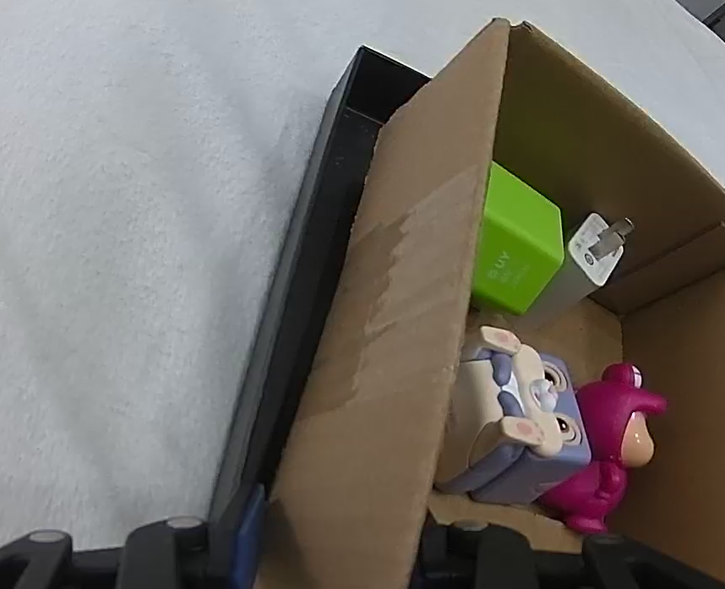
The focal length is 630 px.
Question: Roughly how much farther back than the brown cardboard box at pixel column 380, row 376 is the white plug at pixel column 596, row 258?
Answer: around 3.5 inches

Question: Estimate the camera's range to the green cube at pixel column 515, row 249.
Answer: around 8.4 inches

Question: Find the depth of the purple bunny block at pixel column 515, row 427.
Answer: around 7.4 inches

Question: Using depth, how far is the white plug at pixel column 596, row 258 from the green cube at pixel column 515, row 249?
Answer: around 1.6 inches

Question: How much distance separates the camera from the pink bear doll at pixel column 608, row 452?
Answer: around 8.8 inches

Question: What's the camera's distance to the surface at column 197, row 322?
Answer: around 8.3 inches

Question: Which lies at a shorter distance from the camera: the surface at column 113, row 100 or the surface at column 51, row 456?
Answer: the surface at column 51, row 456

Question: what depth is the surface at column 11, row 168 at
Answer: around 7.8 inches

